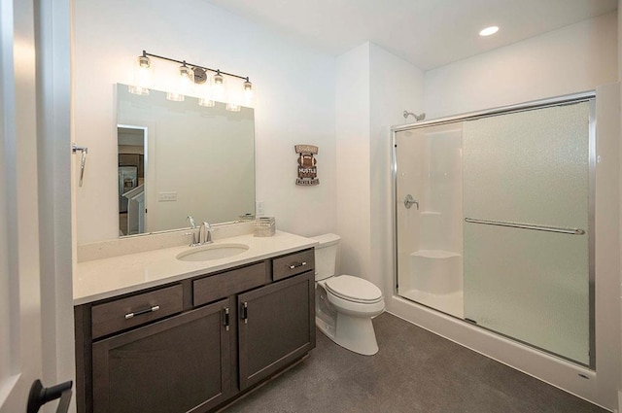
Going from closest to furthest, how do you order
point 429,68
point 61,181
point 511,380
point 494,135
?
point 61,181 → point 511,380 → point 494,135 → point 429,68

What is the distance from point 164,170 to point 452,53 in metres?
2.87

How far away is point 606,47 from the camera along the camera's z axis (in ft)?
6.73

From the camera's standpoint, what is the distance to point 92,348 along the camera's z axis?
3.44 ft

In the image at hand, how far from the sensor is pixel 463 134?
2250 mm

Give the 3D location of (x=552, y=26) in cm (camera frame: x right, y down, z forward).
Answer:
(201, -149, 221)

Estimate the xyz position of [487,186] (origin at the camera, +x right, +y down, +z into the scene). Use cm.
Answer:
(142, -16, 215)

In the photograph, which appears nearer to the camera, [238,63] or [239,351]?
[239,351]

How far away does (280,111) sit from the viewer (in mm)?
2312

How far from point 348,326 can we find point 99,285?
5.42 ft

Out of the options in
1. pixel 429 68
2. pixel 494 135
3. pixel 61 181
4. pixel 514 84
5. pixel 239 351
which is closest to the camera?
pixel 61 181

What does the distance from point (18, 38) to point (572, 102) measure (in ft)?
8.13

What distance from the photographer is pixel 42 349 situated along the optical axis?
0.56 m

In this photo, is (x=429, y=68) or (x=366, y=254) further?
(x=429, y=68)

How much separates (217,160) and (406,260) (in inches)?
81.7

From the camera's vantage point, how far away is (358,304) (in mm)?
1947

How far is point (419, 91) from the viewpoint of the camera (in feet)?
10.1

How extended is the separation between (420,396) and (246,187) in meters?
1.83

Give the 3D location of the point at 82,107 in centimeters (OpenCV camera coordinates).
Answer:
(-125, -54, 146)

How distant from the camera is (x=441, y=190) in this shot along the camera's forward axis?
2.97m

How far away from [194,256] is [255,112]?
120cm

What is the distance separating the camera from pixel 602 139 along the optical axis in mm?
1557

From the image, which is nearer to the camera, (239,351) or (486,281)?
(239,351)
